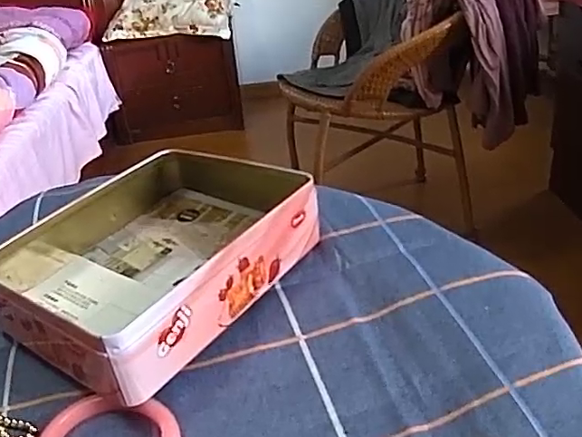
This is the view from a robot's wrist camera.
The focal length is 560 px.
- Looking at this photo's reflection in a mirror, which side of the picture is the pink tin at pixel <128, 279> on, right or left?
1) right 2) left
- 1) right
- Turning the picture 90 degrees clockwise into portrait, which half would hold the pink tin at pixel <128, 279>, the bottom or top?
1) top 2) bottom
- 1) top
